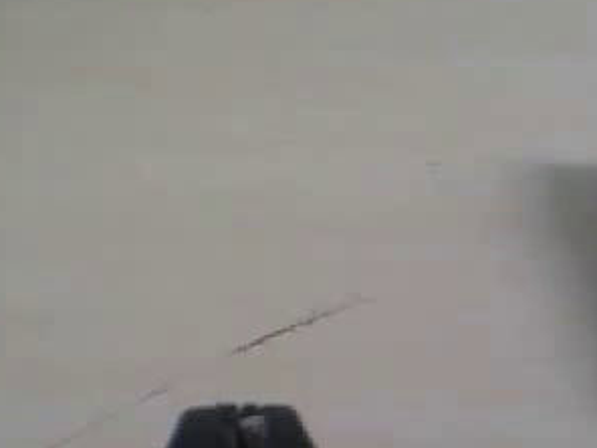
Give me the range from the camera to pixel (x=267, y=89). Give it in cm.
54.8 cm
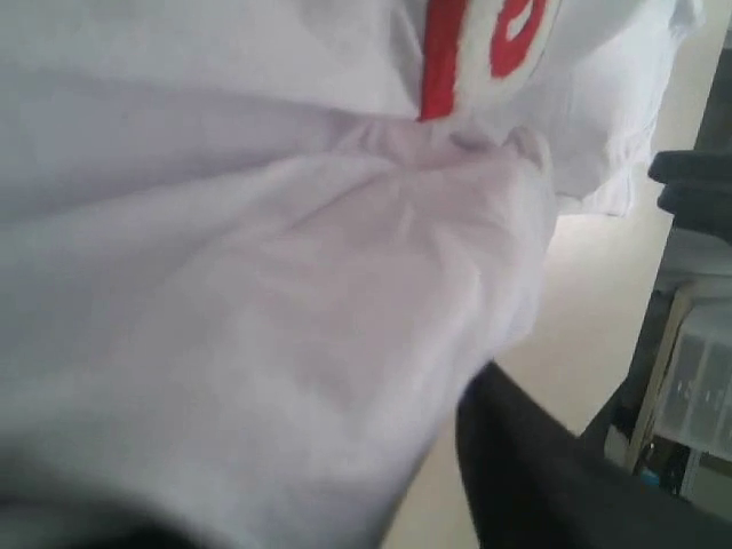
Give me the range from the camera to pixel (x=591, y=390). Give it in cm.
69.6 cm
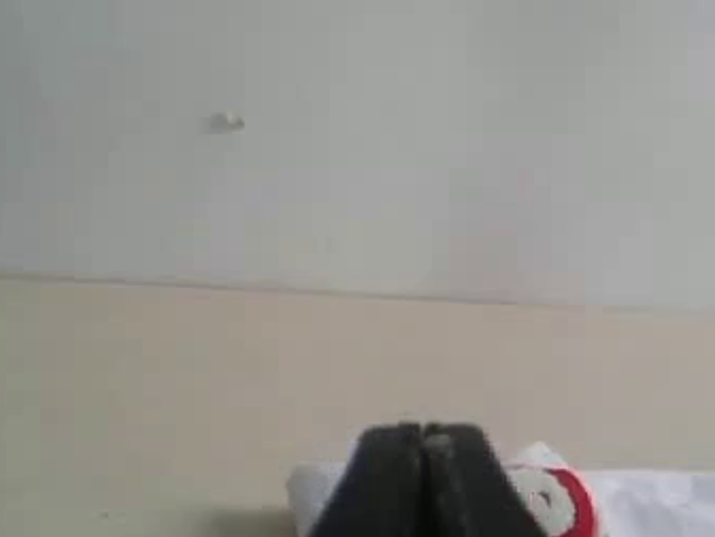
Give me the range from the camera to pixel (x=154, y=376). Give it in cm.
63.6 cm
